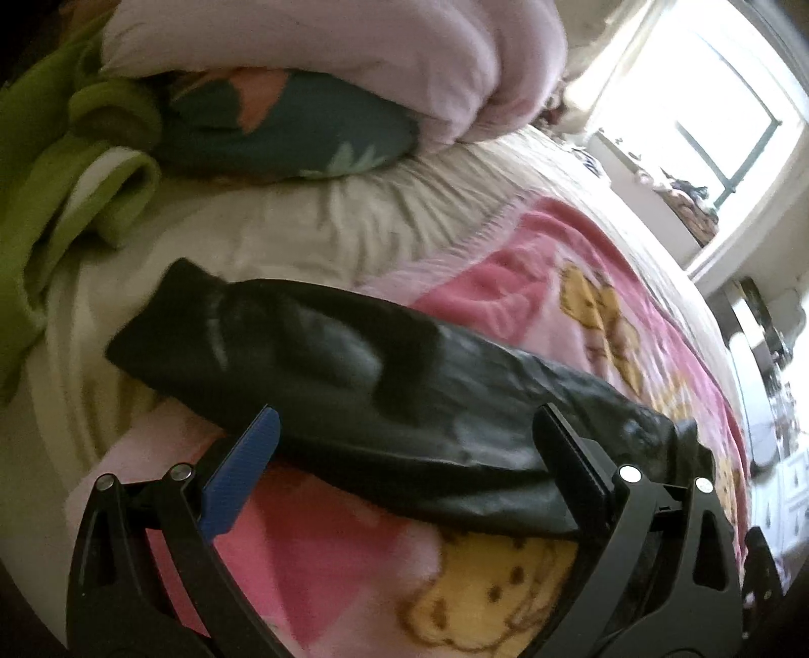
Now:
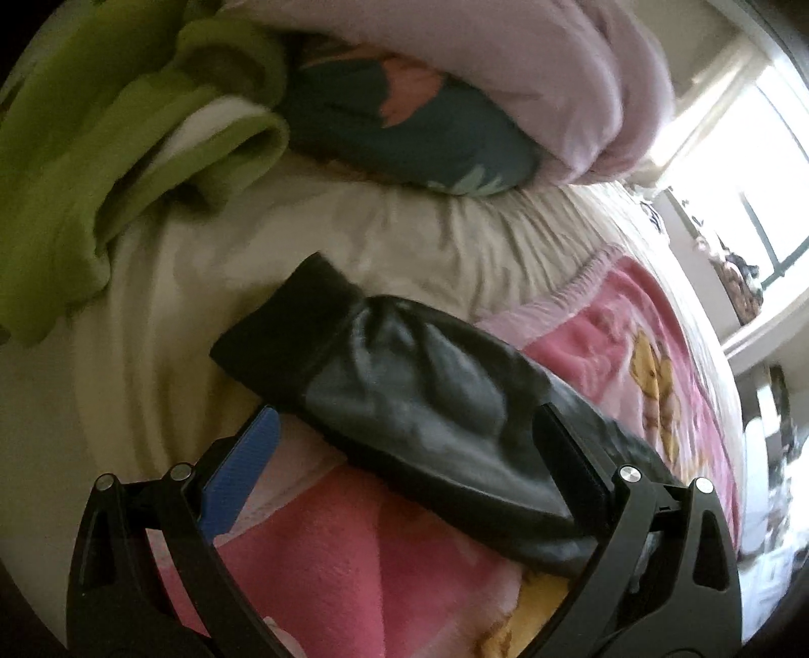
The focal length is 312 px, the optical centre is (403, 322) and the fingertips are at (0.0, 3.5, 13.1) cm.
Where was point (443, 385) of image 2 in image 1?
[306, 350]
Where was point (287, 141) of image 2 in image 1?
[159, 173]
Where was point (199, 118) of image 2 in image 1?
[88, 174]
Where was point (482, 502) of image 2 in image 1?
[369, 461]
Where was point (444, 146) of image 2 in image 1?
[304, 134]
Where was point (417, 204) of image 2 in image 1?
[295, 194]
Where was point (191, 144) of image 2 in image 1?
[84, 197]
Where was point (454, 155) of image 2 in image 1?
[316, 140]
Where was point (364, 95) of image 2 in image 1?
[222, 112]
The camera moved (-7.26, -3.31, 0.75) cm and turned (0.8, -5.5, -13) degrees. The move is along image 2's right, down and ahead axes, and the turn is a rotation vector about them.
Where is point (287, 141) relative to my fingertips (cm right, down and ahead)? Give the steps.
Match in image 1: (159, 173)
Lens distortion: too large to triangulate
Depth by eye ≈ 20.7 cm
Right of the camera ≈ -9.3 cm
Down from the camera ≈ -14.5 cm
From the fingertips = (right, down, depth) - fingertips = (-9.3, -14.5, 20.7) - (0.0, 3.5, 13.1) = (-9.3, -18.0, 7.6) cm
Between the fingers? no
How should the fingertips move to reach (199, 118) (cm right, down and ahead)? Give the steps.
Match in image 1: (88, 174)
Lens distortion: too large to triangulate
Depth by eye ≈ 16.3 cm
Right of the camera ≈ -15.8 cm
Down from the camera ≈ -15.8 cm
From the fingertips = (right, down, depth) - fingertips = (-15.8, -15.8, 16.3) - (0.0, 3.5, 13.1) = (-15.8, -19.3, 3.2) cm
Between the fingers? no
